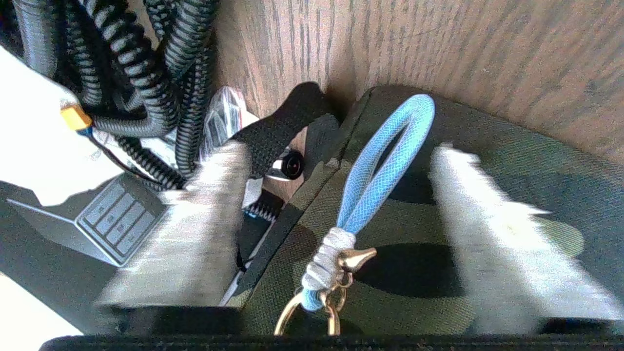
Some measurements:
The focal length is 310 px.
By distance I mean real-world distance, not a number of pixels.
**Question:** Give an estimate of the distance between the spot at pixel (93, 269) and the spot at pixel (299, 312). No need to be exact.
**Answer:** About 40 cm.

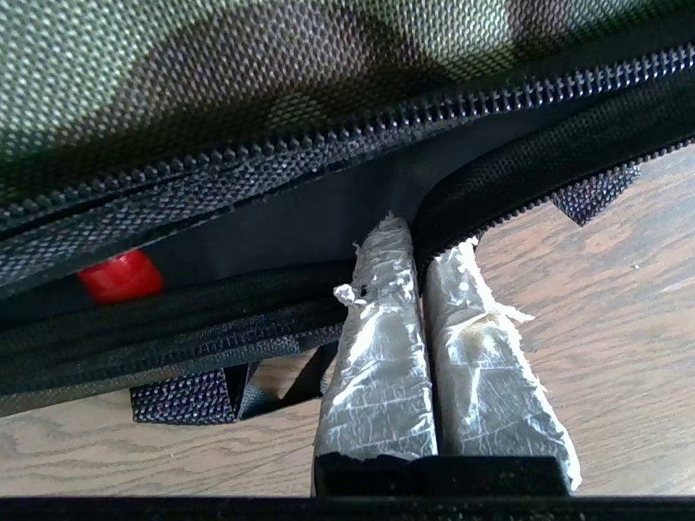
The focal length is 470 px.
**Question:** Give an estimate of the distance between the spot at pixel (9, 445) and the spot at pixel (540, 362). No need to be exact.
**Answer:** About 37 cm.

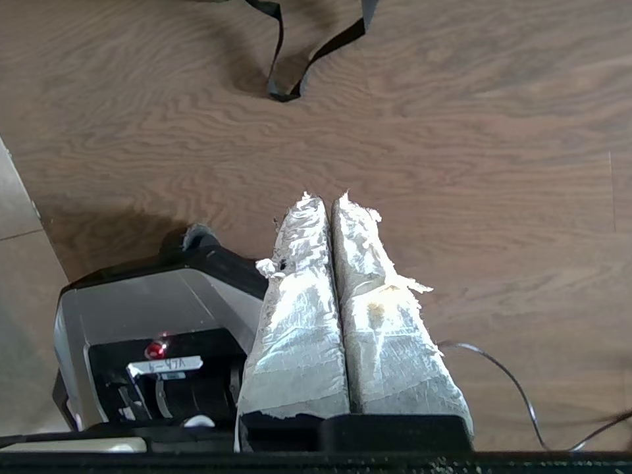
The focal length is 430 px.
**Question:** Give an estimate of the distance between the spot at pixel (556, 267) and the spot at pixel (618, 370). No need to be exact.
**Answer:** About 24 cm.

